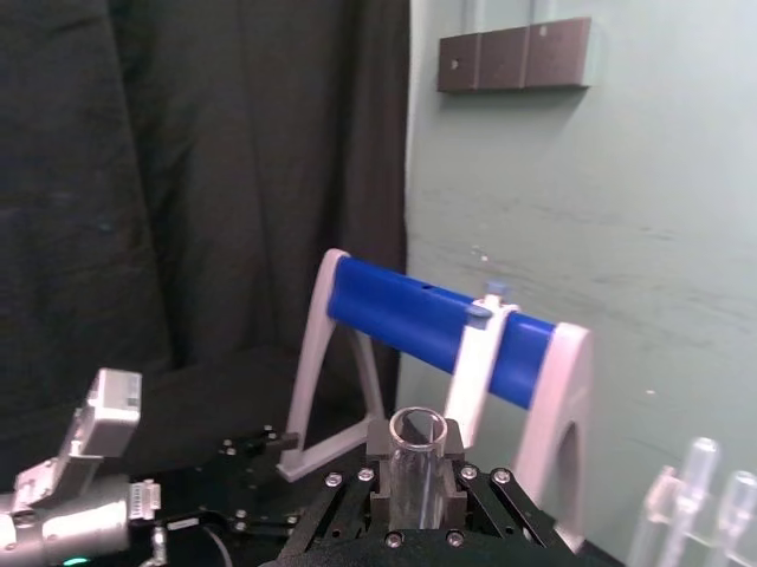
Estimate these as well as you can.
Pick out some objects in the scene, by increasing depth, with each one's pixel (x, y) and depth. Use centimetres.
1. white pipette: [703, 456], 28.5 cm
2. blue and white rack: [487, 346], 36.0 cm
3. brown switch box: [557, 51], 66.7 cm
4. brown switch box: [503, 52], 72.8 cm
5. black curtain: [178, 176], 73.0 cm
6. brown switch box: [459, 54], 78.7 cm

